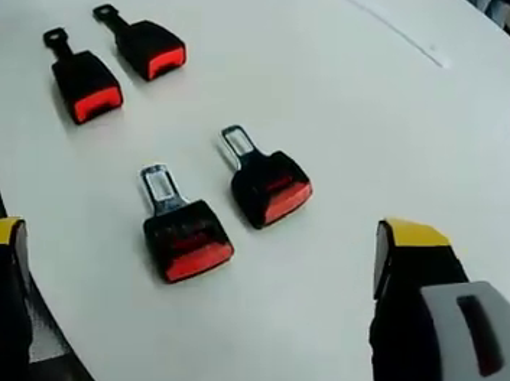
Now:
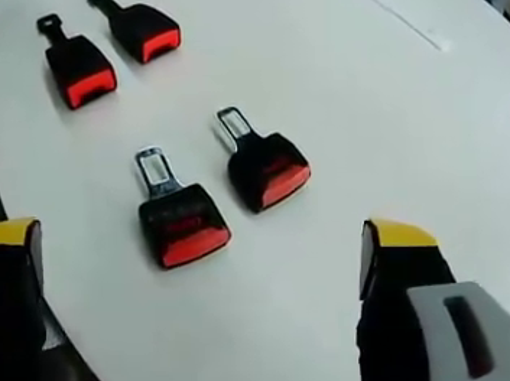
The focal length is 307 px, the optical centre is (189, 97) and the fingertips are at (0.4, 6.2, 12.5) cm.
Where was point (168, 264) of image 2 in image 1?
[171, 279]
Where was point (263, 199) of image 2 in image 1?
[266, 216]
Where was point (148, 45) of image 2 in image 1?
[153, 62]
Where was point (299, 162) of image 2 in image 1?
[301, 179]
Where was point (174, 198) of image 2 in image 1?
[178, 214]
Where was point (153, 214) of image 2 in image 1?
[158, 229]
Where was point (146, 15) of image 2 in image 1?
[152, 32]
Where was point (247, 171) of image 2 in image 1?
[250, 188]
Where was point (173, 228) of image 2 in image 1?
[177, 243]
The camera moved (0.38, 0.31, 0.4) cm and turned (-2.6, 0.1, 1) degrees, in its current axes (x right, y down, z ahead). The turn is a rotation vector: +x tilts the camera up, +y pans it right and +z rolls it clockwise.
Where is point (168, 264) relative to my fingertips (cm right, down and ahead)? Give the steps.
Match in image 1: (171, 279)
Lens distortion: too large to triangulate
Depth ≈ 17.7 cm
Right of the camera ≈ -1.3 cm
Down from the camera ≈ 10.8 cm
Offset = (right, down, depth) - fingertips = (-1.3, 10.8, 17.7) - (0.4, 6.2, 12.5) = (-1.7, 4.6, 5.2) cm
Is that point where the fingertips would close? no
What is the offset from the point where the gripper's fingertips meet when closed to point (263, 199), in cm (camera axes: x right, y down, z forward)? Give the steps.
Match in image 1: (266, 216)
Lens distortion: too large to triangulate
Depth ≈ 20.6 cm
Right of the camera ≈ 5.3 cm
Down from the camera ≈ 7.3 cm
Offset = (right, down, depth) - fingertips = (5.3, 7.3, 20.6) - (0.4, 6.2, 12.5) = (4.9, 1.1, 8.1) cm
Is that point where the fingertips would close? no
